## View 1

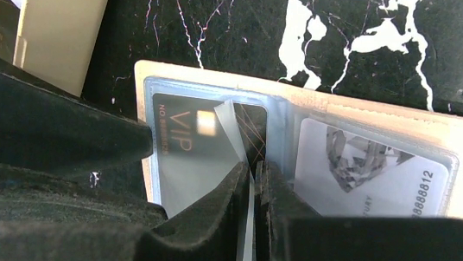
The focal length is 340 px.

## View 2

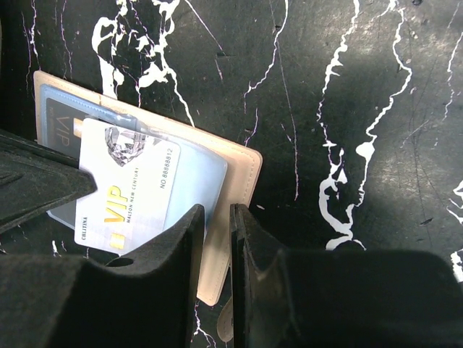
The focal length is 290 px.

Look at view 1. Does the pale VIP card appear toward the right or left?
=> Right
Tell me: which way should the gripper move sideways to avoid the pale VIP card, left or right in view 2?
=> Right
